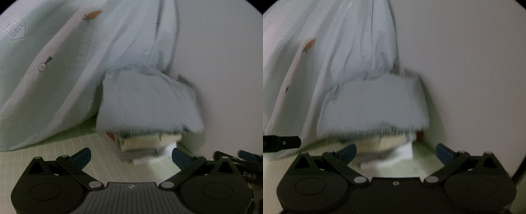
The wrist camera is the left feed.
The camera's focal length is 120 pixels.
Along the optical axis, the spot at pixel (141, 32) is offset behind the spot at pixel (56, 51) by 96 mm.
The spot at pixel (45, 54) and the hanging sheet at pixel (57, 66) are 64 mm apart.
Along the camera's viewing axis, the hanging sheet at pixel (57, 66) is 327 mm out.
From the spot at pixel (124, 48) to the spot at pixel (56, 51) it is 244 mm.
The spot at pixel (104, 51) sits 379 mm from the camera.
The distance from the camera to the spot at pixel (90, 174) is 382 mm.
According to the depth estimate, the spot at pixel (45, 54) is 285 mm from the camera.
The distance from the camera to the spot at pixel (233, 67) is 258 mm.
